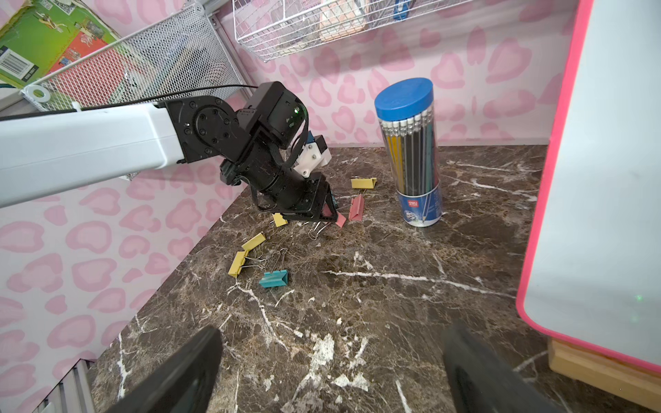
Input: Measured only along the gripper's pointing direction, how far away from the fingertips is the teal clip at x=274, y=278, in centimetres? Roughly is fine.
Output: 26 centimetres.
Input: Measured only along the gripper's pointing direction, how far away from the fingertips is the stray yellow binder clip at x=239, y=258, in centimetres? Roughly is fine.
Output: 33 centimetres.
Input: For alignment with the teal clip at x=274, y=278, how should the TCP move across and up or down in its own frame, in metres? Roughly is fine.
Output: Left 0.10 metres, down 0.21 metres.
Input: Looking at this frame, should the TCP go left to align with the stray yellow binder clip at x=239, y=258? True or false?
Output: True.
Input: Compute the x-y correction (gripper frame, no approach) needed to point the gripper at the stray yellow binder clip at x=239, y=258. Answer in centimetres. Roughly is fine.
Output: Left 19 centimetres, down 22 centimetres.
